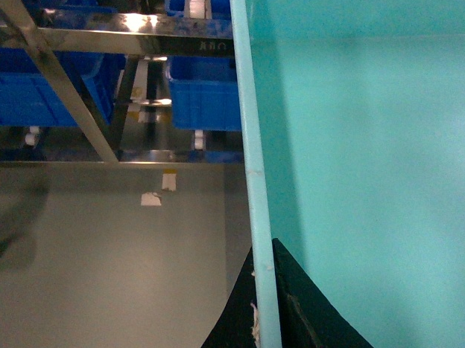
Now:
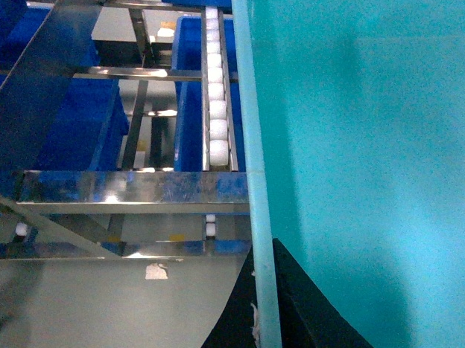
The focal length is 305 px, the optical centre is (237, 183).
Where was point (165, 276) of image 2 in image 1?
[158, 203]
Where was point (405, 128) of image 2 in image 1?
out of view
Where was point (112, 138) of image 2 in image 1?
[112, 65]
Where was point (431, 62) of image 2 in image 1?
out of view
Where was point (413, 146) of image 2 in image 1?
out of view
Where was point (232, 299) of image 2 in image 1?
on the gripper
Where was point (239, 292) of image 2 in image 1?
on the gripper
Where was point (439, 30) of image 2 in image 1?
out of view
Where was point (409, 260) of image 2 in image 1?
out of view
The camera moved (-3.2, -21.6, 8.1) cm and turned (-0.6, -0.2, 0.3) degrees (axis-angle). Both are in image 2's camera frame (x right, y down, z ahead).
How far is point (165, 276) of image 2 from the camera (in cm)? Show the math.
Match in image 1: (158, 203)
Lens distortion: small
Corrected for the turn = (158, 203) rotated by (0.6, 0.2, -0.3) degrees = (159, 200)
Parallax in y = 200 - 276 = -76 px
Pixels from centre = 200 - 183 = 17 px
Depth = (focal length × move down - pixels from centre × move ahead) / parallax = (305 × (-21.6) - 17 × 8.1) / (-76) = (-6588 - 137.7) / (-76) = -6725.7 / (-76) = 88.5 cm
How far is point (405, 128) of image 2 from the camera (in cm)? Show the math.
Match in image 1: out of view, so can't triangulate
Depth by eye ≈ 18.2 cm
